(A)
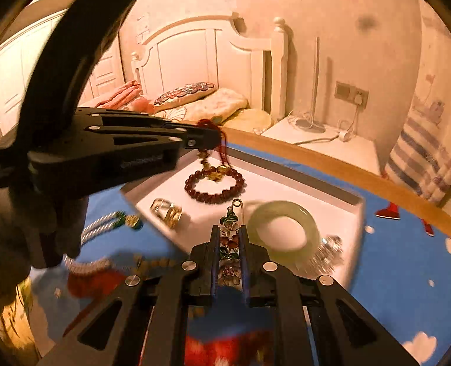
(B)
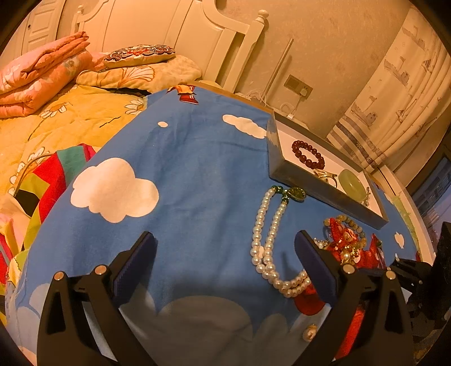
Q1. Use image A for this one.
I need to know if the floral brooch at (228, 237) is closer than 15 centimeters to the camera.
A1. Yes

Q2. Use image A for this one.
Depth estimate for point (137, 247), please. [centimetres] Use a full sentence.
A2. Seen from the camera, point (137, 247) lies at a depth of 19.4 centimeters.

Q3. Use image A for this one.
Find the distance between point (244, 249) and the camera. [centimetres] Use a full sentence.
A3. Point (244, 249) lies at roughly 9.2 centimeters from the camera.

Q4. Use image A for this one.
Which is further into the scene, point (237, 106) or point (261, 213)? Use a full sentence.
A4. Looking at point (237, 106) and point (261, 213), the one further back is point (237, 106).

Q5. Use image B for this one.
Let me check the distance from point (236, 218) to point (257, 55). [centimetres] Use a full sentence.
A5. The vector from point (236, 218) to point (257, 55) has a length of 104.4 centimeters.

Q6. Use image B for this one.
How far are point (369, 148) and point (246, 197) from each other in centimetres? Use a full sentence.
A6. Taking depth into account, point (369, 148) and point (246, 197) are 88.5 centimeters apart.

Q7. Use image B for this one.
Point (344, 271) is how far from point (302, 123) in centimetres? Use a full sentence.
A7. The actual distance between point (302, 123) and point (344, 271) is close to 113.2 centimeters.

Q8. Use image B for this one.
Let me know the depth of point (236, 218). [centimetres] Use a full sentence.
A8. Seen from the camera, point (236, 218) lies at a depth of 15.4 centimeters.

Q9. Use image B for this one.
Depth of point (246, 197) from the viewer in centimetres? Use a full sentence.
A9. The picture puts point (246, 197) at a depth of 17.6 centimeters.

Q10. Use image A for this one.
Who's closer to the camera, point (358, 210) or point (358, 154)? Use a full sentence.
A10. The nearer to the camera, of point (358, 210) and point (358, 154), is point (358, 210).

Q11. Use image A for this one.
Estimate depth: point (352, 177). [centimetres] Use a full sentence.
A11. Point (352, 177) is at a depth of 26.8 centimeters.

